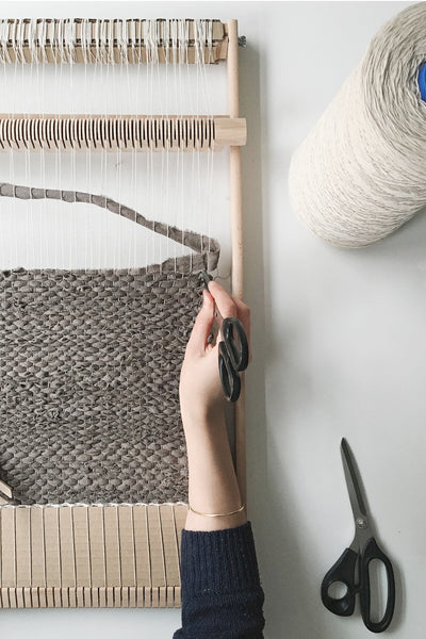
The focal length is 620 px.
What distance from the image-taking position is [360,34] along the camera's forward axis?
1075 mm

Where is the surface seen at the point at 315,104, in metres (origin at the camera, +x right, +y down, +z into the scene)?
(0.18, -0.37, 1.07)

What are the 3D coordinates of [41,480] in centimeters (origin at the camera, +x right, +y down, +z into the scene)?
(-27, 26, 100)

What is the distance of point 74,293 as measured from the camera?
992 millimetres

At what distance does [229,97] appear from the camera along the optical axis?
3.36 ft

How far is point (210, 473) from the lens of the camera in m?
0.93

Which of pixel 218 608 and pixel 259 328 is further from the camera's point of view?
pixel 259 328

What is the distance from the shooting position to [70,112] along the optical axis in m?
1.06

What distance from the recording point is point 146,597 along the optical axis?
993mm

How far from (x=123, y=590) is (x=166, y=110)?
31.1 inches

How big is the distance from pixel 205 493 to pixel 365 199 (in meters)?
0.48

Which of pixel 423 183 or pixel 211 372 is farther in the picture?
pixel 211 372

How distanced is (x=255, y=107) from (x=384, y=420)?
578 mm

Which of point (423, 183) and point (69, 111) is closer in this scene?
point (423, 183)

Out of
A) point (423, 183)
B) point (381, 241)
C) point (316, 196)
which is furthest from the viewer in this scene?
point (381, 241)

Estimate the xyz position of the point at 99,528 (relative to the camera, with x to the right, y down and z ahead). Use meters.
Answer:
(-0.18, 0.33, 0.99)

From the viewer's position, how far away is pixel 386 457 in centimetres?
106

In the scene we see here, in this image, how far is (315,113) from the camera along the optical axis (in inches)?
41.9

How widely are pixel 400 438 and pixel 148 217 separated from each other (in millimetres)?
568

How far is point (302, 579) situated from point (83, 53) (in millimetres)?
942

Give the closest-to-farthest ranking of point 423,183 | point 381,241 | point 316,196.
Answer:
point 423,183, point 316,196, point 381,241

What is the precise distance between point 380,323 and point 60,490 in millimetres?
598

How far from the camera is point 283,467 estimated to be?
106cm
